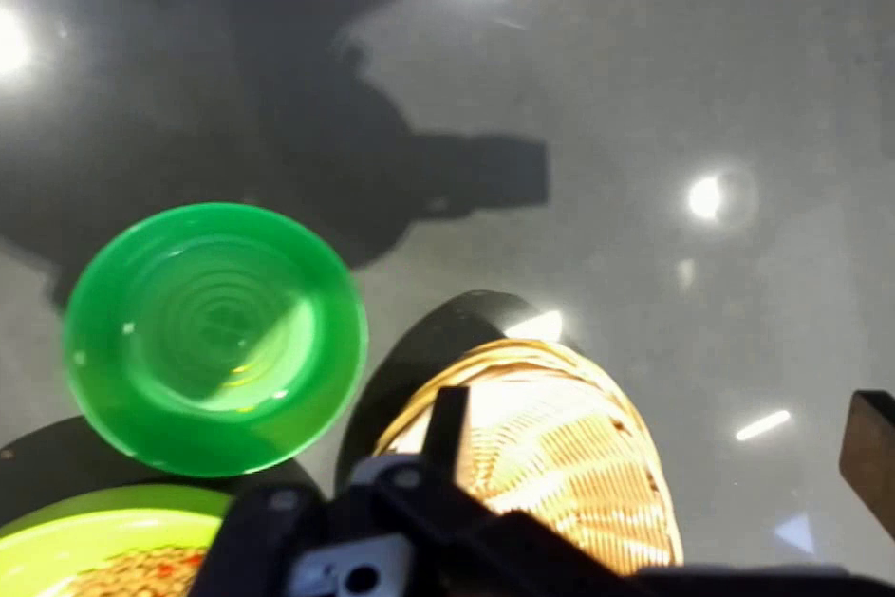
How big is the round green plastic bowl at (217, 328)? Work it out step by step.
True size ≈ 12.3 cm
Edges: (208, 204), (222, 475)
Size in pixels = sqrt((222 - 208)^2 + (475 - 204)^2) = 271 px
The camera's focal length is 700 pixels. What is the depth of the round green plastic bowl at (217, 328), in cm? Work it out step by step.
Depth = focal length * true size / size in pixels = 700 * 12.3 / 271 = 31.8 cm
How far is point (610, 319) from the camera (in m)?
0.433
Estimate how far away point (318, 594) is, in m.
0.111
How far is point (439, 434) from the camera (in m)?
0.133
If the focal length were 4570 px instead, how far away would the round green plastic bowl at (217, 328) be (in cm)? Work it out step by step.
Depth = focal length * true size / size in pixels = 4570 * 12.3 / 271 = 207.4 cm
